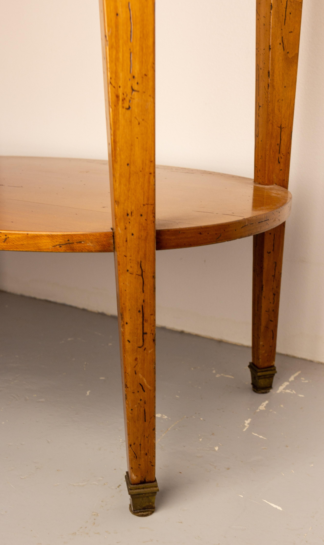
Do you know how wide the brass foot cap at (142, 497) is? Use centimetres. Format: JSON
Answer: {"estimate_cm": 3.0}
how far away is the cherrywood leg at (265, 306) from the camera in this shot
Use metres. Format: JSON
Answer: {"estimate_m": 0.952}
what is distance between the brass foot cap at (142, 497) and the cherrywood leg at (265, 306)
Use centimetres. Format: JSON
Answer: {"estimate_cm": 30.5}
